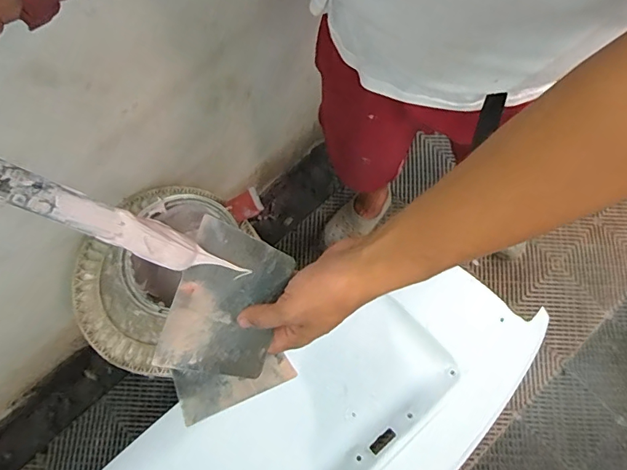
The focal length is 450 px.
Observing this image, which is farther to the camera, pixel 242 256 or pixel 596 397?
pixel 596 397

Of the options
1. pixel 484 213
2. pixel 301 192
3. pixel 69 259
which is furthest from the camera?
pixel 301 192

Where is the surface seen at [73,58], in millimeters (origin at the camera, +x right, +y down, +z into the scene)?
(-256, -188, 480)

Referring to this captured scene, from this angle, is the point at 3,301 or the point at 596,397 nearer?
the point at 3,301

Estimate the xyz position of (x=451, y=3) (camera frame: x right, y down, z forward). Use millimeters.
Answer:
(93, -155, 303)

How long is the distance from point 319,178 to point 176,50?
103.6 centimetres

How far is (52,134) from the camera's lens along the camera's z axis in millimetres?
560

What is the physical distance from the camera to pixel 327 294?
1.186 ft

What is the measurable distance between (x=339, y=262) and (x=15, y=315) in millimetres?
733

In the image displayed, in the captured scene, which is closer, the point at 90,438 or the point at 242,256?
the point at 242,256

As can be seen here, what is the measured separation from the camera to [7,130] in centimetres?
50.1

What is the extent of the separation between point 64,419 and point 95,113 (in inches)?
47.57

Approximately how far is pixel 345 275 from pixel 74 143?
17.83 inches

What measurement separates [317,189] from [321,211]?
281mm

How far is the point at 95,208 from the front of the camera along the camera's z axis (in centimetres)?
34.9

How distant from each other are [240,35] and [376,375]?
62.7 centimetres

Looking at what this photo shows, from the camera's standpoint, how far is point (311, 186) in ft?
5.225

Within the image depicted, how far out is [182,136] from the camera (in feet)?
2.568

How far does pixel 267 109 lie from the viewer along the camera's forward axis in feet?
3.132

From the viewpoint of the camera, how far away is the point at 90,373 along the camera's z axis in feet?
4.637

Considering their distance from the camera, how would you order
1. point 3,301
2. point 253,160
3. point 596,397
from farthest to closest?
point 596,397 → point 253,160 → point 3,301

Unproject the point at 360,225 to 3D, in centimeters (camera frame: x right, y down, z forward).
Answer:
(13.4, -2.8, 129.3)

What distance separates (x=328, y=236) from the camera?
1295mm
